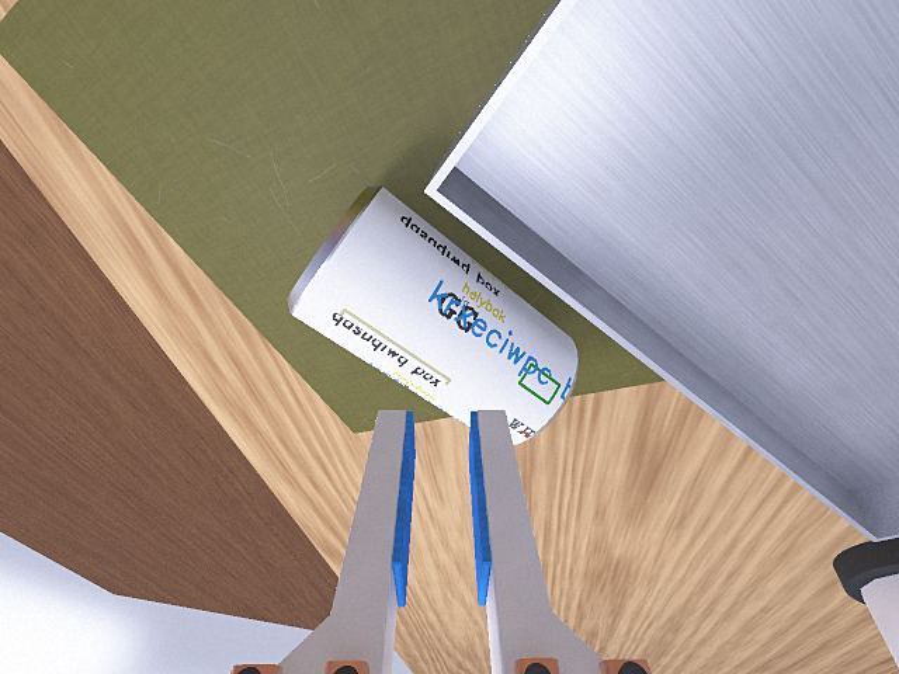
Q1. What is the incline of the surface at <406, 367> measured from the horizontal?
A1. 5 deg

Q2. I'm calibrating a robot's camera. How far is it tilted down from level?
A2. 48 deg

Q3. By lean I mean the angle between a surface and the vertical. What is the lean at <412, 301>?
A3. 50 deg

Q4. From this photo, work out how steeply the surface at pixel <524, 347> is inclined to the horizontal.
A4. 61 deg

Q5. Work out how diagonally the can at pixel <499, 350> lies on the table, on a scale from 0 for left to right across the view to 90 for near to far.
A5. 38 deg

